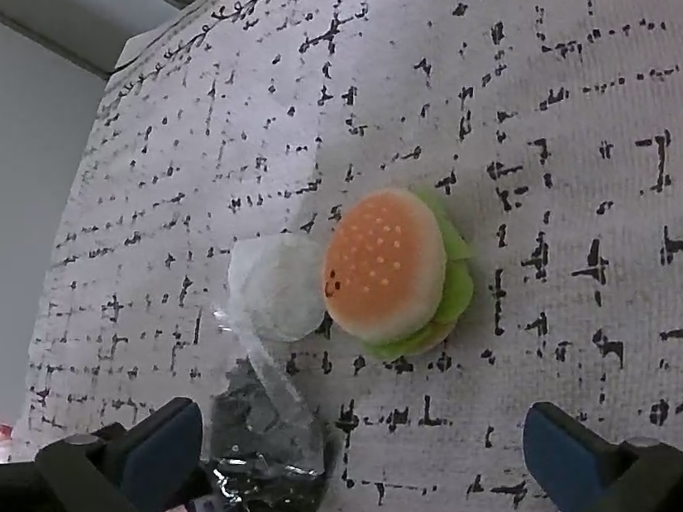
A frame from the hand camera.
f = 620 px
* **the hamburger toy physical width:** 5.0 cm
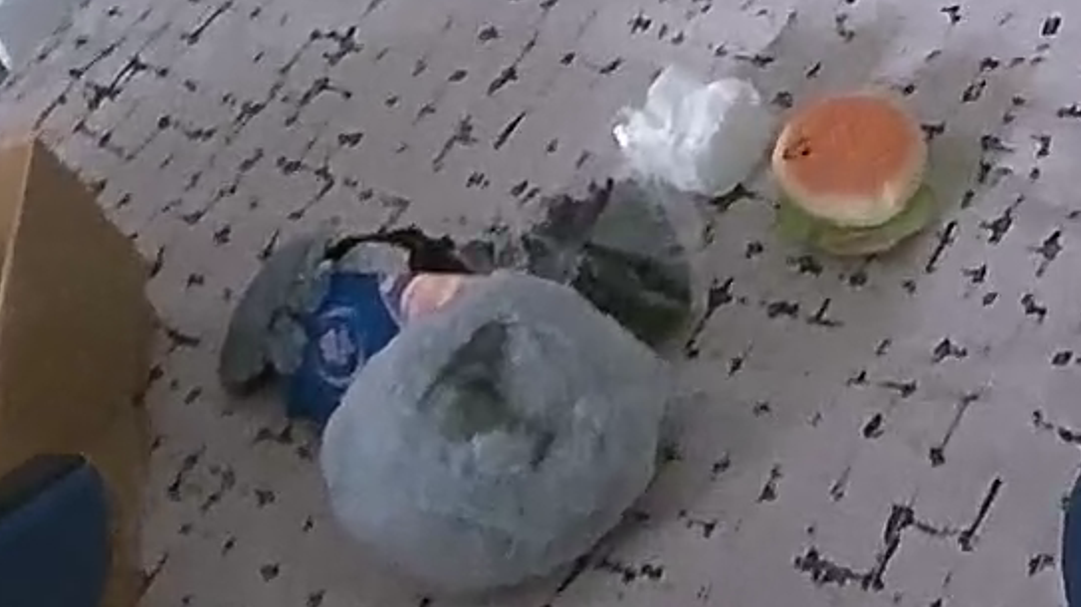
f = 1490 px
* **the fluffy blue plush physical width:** 7.8 cm
